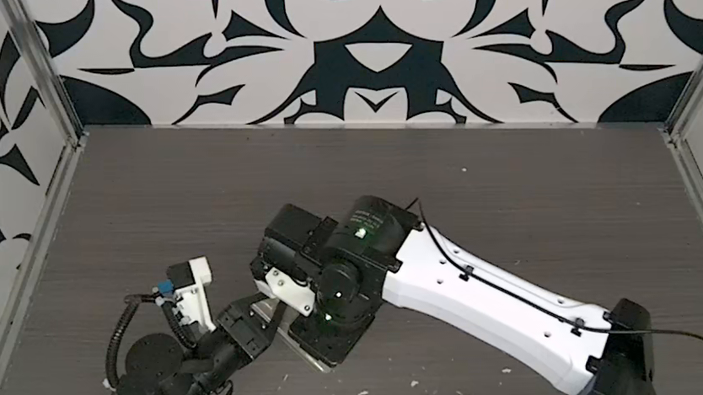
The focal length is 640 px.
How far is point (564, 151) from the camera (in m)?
1.242
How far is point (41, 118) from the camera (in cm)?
118.2
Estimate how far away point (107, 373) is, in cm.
61.3
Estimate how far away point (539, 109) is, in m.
1.252
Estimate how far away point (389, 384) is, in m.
0.913
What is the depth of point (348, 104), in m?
1.225
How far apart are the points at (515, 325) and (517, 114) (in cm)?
81.2
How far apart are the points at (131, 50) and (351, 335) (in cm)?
71.9
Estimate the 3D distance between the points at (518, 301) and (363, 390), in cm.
44.9
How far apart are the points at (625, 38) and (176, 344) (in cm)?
92.2
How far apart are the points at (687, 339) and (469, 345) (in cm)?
17.0
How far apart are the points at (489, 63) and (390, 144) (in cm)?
23.6
